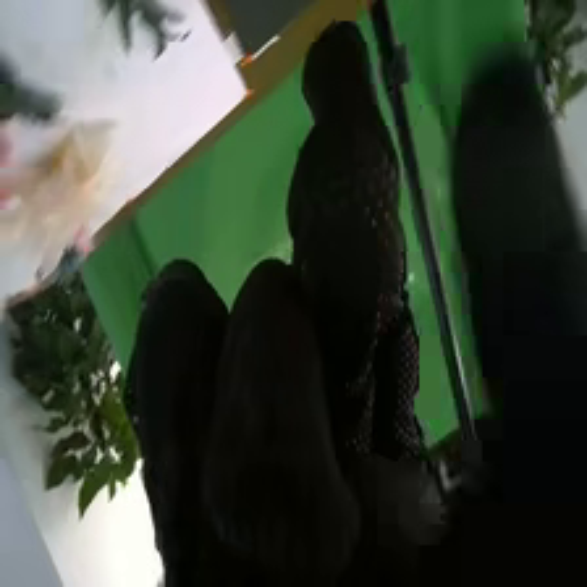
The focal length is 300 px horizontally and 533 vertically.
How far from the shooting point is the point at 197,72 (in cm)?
22.6

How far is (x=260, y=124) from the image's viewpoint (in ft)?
3.83

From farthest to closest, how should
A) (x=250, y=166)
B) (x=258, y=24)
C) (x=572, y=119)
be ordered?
1. (x=572, y=119)
2. (x=250, y=166)
3. (x=258, y=24)

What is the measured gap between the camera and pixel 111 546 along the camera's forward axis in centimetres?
280.0

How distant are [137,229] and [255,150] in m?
0.56

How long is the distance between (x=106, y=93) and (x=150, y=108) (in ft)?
0.15

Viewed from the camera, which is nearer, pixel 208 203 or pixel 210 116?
pixel 210 116

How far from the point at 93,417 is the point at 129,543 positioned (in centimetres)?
88.4

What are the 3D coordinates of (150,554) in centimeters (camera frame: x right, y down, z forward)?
(-159.1, 161.7, 320.7)

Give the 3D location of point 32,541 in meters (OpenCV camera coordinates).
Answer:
(-2.068, 1.104, 2.310)

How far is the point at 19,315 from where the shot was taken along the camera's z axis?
2417mm

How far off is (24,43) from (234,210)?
108.5cm

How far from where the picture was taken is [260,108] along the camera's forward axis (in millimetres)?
1165

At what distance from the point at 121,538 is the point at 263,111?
2980mm

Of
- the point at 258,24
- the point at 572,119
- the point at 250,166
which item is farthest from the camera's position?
the point at 572,119

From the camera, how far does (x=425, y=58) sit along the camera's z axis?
1.22 meters

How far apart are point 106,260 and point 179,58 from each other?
51.78 inches

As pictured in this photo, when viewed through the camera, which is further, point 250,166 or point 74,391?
point 74,391

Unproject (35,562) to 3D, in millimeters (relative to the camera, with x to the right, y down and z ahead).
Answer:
(-2059, 1203, 2323)

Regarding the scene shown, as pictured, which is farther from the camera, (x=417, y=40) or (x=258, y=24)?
(x=417, y=40)

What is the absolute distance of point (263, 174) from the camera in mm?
1184

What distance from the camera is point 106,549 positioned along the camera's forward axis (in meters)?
2.75

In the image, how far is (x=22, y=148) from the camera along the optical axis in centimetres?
16.6
